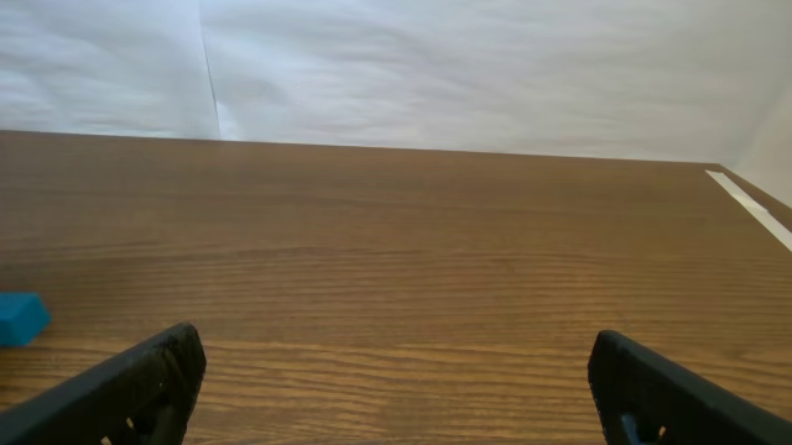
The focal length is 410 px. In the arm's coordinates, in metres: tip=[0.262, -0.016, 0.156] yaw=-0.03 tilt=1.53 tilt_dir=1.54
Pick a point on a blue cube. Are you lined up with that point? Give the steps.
Blue cube: at (22, 313)
Going straight down, the gripper lands: below the picture
Offset right in the picture: about -0.257 m
Offset up in the picture: about 0.137 m
Picture right, in the arm's axes = (cos(yaw), sin(yaw)) = (cos(-0.03), sin(-0.03)) = (1.000, -0.030)
Picture up, in the arm's axes = (-sin(yaw), cos(yaw)) = (0.030, 1.000)
Move = offset right * picture right + offset up * picture up = -0.257 * (1.000, -0.030) + 0.137 * (0.030, 1.000) = (-0.253, 0.145) m
Target = tip + move = (0.262, -0.016) + (-0.253, 0.145) = (0.009, 0.129) m
Length of the move = sqrt((-0.253)^2 + 0.145^2) = 0.292 m
Lined up (within 0.02 m)? 0.292 >= 0.02, so no
